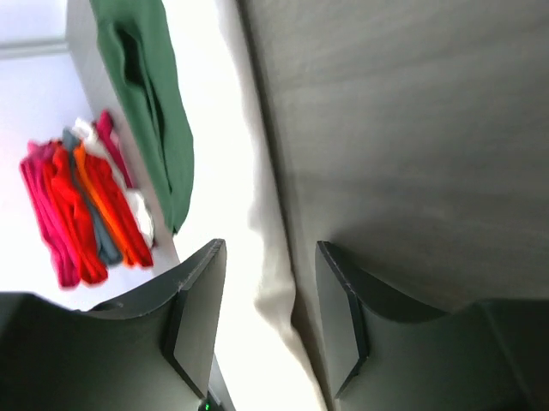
sensor-to-green cloth at pixel (x=134, y=43) distance - 24.5 cm
side offset from the gripper to the green cloth at pixel (x=134, y=43) - 10.2 cm left
